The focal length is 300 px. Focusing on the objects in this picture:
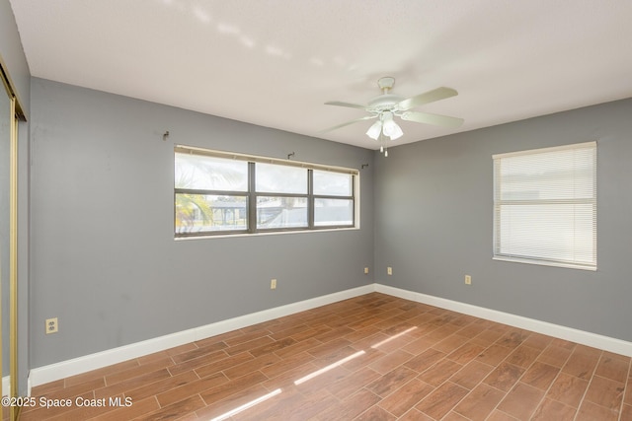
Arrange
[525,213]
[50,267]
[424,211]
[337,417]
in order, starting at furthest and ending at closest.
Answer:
[424,211] > [525,213] > [50,267] > [337,417]

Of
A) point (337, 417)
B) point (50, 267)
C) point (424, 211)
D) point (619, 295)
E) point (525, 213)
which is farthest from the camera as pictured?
point (424, 211)

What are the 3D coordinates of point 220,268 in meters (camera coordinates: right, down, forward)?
(-1.06, 0.65, 3.32)

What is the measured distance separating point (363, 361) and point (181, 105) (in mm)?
3024

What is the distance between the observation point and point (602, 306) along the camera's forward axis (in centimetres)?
295

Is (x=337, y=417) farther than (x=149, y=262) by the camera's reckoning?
No

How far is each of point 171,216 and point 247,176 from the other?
100 cm

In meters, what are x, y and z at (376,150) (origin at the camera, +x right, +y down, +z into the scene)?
(1.03, -1.02, 5.05)

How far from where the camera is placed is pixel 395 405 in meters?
2.10

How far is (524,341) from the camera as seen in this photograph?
3.11 m

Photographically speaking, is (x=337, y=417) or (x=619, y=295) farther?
(x=619, y=295)

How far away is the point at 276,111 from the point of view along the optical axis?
3.16m

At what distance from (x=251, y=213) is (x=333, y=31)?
93.5 inches

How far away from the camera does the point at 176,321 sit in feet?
9.89

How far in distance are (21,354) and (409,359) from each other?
119 inches

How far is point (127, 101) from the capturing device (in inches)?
108

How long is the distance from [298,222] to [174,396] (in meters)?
2.46

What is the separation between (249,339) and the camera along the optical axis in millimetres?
3162

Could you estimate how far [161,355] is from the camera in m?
2.81

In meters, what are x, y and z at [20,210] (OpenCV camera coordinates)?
(-2.08, 0.00, 2.10)

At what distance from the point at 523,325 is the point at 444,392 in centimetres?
185

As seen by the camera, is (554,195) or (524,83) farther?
(554,195)

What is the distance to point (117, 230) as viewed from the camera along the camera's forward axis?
106 inches
